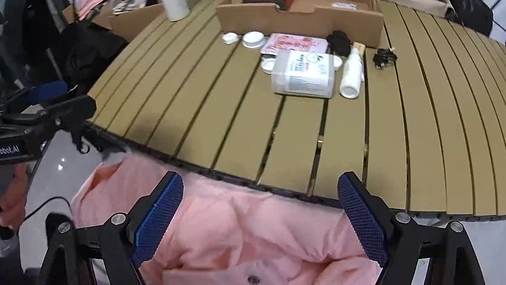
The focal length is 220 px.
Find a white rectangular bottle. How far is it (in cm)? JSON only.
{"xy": [304, 73], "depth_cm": 26.9}
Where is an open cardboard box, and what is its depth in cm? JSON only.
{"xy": [299, 22], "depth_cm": 35.5}
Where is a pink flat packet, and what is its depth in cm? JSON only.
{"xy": [294, 42], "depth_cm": 35.4}
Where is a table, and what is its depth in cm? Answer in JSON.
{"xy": [422, 121], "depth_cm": 24.3}
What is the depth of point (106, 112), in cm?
34.7
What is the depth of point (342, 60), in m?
0.332
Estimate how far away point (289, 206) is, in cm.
20.2
